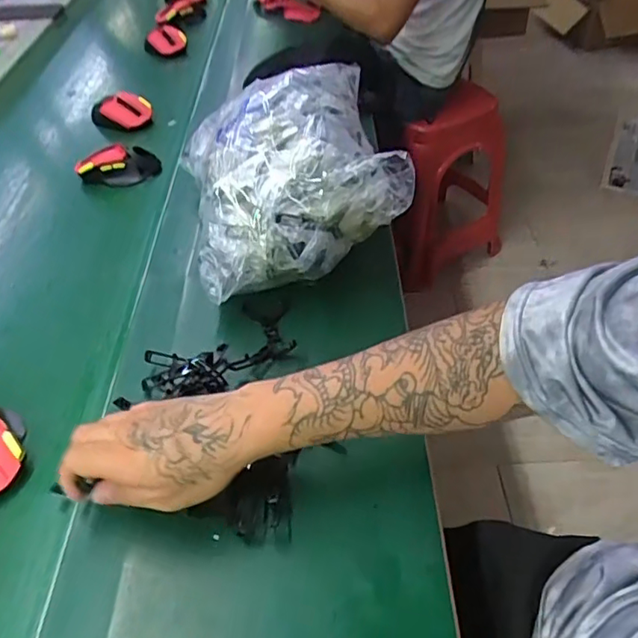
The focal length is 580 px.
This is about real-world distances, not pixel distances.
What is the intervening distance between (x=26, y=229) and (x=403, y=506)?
56.8 centimetres

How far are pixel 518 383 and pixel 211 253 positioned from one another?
321 mm

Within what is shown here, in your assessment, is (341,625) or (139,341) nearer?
(341,625)

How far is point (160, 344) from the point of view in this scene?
1.961 ft

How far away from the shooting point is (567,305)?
0.382m

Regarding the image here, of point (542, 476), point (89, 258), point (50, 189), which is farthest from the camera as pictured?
point (542, 476)

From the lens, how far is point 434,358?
1.377 ft

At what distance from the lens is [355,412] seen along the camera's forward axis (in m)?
0.424

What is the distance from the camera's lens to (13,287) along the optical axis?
662mm

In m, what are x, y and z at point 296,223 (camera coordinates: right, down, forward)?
(-0.021, -0.093, 0.559)

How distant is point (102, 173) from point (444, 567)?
0.658 metres

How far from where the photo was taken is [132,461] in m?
0.412

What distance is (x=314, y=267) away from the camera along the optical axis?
0.589m

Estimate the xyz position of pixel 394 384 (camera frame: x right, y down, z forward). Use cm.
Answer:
(5.5, 4.8, 42.1)

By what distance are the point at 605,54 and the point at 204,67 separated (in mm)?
1664

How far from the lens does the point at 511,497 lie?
1.171m

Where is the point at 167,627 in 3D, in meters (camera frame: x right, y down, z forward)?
(-0.109, 0.223, 0.418)

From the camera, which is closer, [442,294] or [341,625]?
[341,625]

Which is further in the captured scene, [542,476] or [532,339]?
[542,476]

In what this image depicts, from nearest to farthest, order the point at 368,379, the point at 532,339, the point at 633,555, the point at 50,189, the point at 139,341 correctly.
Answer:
the point at 532,339 < the point at 368,379 < the point at 633,555 < the point at 139,341 < the point at 50,189

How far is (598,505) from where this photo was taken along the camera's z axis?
3.589 feet

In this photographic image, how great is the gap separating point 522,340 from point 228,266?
0.301 m

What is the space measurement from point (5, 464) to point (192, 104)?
72.8cm
